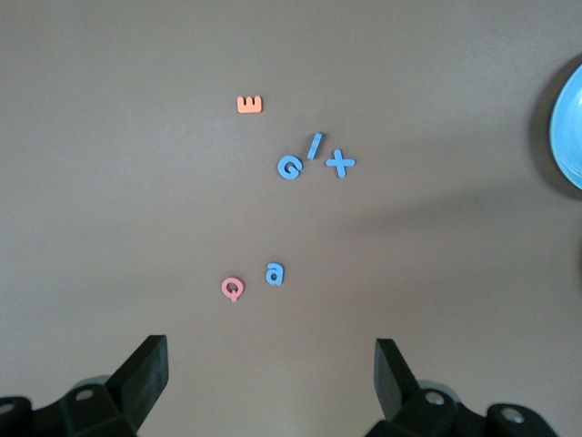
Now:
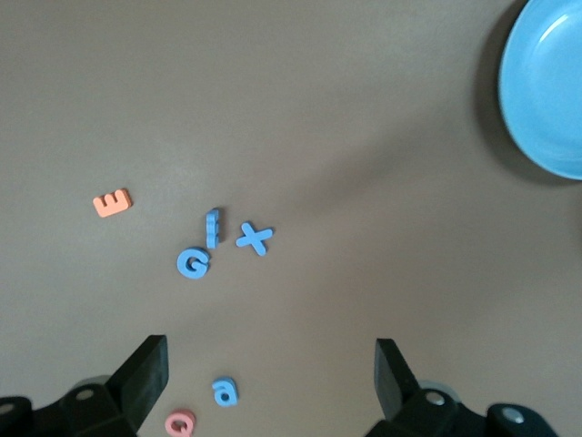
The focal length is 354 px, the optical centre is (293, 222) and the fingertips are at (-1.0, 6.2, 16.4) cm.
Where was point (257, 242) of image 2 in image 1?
[341, 166]
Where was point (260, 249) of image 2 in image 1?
[341, 172]
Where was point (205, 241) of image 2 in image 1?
[304, 154]
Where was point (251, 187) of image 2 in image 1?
[351, 125]
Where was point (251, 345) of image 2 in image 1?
[307, 243]
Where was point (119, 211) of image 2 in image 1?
[252, 112]
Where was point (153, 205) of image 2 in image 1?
[276, 115]
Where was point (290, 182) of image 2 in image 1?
[380, 131]
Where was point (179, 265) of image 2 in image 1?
[279, 165]
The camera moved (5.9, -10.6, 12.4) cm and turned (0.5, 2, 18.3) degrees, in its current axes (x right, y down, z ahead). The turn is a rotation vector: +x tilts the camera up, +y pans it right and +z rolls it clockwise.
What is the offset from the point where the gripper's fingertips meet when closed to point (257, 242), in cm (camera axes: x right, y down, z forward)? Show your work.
Match in image 1: (341, 166)
Lens distortion: small
Corrected for the turn = (341, 166) rotated by (-0.5, -2, -18.3) degrees = (309, 159)
Shift in y = 159 - 242 = -83 px
Pixels from centre = 159 - 222 = -63 px
Depth = (focal length · move down - pixels from centre · move ahead) / shift = (354 · (-10.6) - (-63) · 12.4) / (-83) = (-3752.4 - (-781.2)) / (-83) = -2971.2 / (-83) = 35.8 cm
Right of the camera = (x - centre x) · depth / focal length = (257 - 293) · 35.8 / 354 = -3.6 cm
Down from the camera = (y - centre y) · depth / focal length = (242 - 222) · 35.8 / 354 = 2.0 cm
Offset = (right, down, depth) - fingertips = (-3.6, 2.0, 35.8) - (-1.0, 6.2, 16.4) = (-2.6, -4.2, 19.4) cm
Is that point where the fingertips would close? no
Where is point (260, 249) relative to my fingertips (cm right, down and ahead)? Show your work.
Match in image 1: (341, 172)
Lens distortion: small
Corrected for the turn = (341, 172) rotated by (-0.5, -2, -18.3) degrees = (311, 165)
Shift in y = 165 - 249 = -84 px
Pixels from centre = 165 - 222 = -57 px
Depth = (focal length · move down - pixels from centre · move ahead) / shift = (354 · (-10.6) - (-57) · 12.4) / (-84) = (-3752.4 - (-706.8)) / (-84) = -3045.6 / (-84) = 36.3 cm
Right of the camera = (x - centre x) · depth / focal length = (260 - 293) · 36.3 / 354 = -3.4 cm
Down from the camera = (y - centre y) · depth / focal length = (249 - 222) · 36.3 / 354 = 2.8 cm
Offset = (right, down, depth) - fingertips = (-3.4, 2.8, 36.3) - (-1.0, 6.2, 16.4) = (-2.4, -3.4, 19.9) cm
Is that point where the fingertips would close? no
